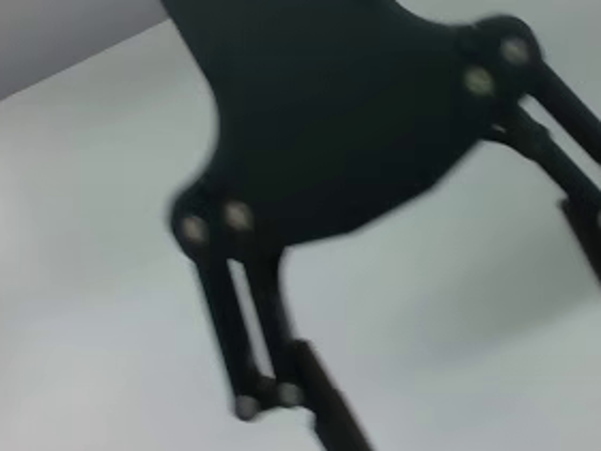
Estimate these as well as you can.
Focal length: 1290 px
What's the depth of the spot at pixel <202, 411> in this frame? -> The camera sees the spot at pixel <202, 411> at a depth of 0.468 metres.
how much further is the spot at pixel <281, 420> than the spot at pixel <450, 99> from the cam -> The additional distance from the camera to the spot at pixel <281, 420>, beyond the spot at pixel <450, 99>, is 0.159 metres.
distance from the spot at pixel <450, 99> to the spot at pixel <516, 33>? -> The straight-line distance between the spot at pixel <450, 99> and the spot at pixel <516, 33> is 0.021 metres.
